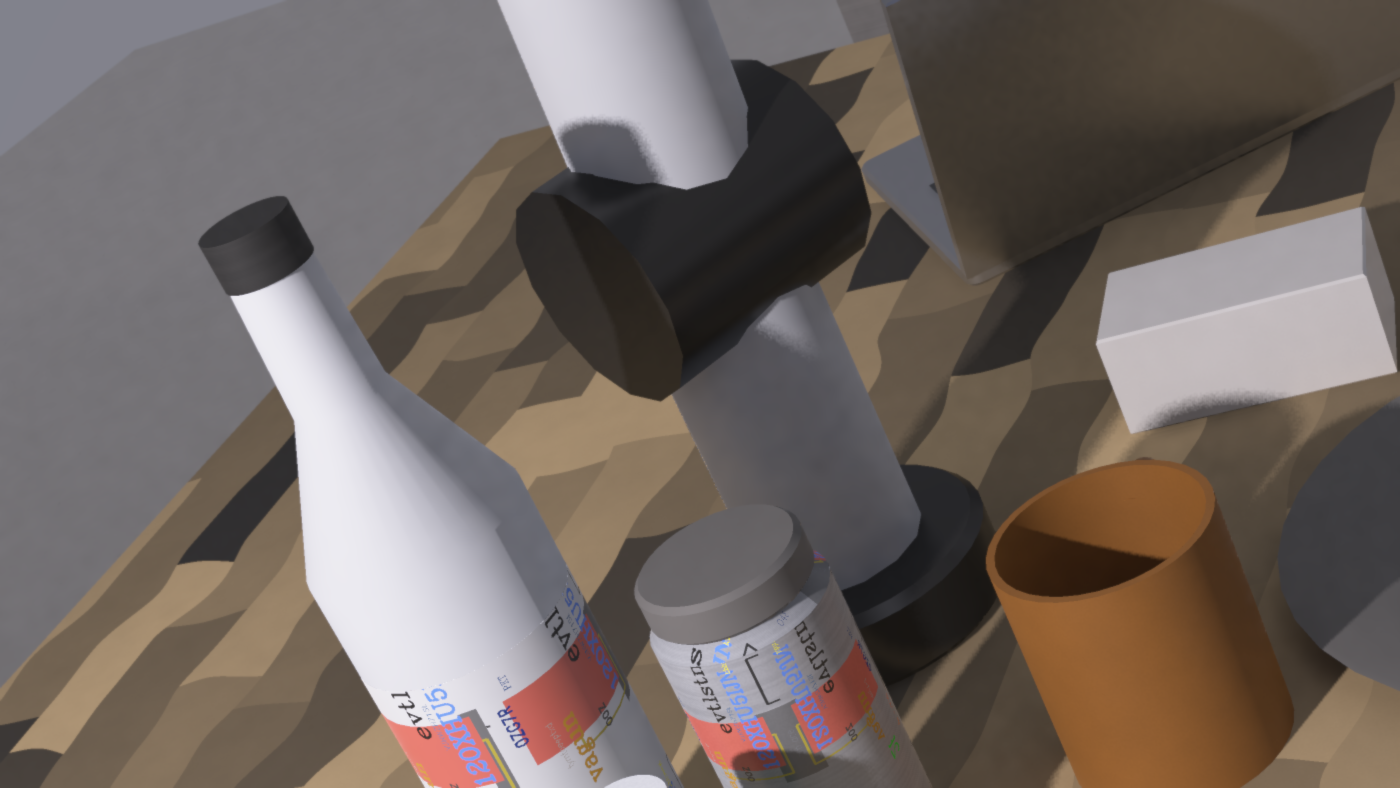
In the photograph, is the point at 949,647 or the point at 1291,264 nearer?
the point at 949,647

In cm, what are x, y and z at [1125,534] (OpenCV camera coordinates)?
(14.8, 4.9, 79.1)

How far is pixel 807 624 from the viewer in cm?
70.6

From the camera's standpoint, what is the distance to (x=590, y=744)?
2.408 ft

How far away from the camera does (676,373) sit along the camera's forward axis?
0.826 metres

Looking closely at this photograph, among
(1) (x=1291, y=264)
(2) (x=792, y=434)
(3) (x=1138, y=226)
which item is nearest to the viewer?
(2) (x=792, y=434)

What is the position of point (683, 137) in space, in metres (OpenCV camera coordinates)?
(-0.006, -0.091, 0.807)

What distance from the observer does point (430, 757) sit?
73.1 centimetres

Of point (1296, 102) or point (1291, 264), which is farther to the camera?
point (1296, 102)

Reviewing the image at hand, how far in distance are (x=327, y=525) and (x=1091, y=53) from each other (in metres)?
0.524

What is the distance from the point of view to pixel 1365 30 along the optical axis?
1.135 metres

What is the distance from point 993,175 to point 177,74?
5324 millimetres

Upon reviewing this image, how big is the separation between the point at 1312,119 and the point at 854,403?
410mm

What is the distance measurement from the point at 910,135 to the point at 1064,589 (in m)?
0.631

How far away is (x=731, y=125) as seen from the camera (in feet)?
2.690

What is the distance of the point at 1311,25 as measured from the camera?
3.672 ft

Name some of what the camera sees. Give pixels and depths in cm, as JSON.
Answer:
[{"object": "mug", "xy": [1147, 641], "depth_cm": 72.3}, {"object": "block", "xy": [1248, 322], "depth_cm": 93.1}]

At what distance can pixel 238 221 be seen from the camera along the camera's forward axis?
68.6 centimetres
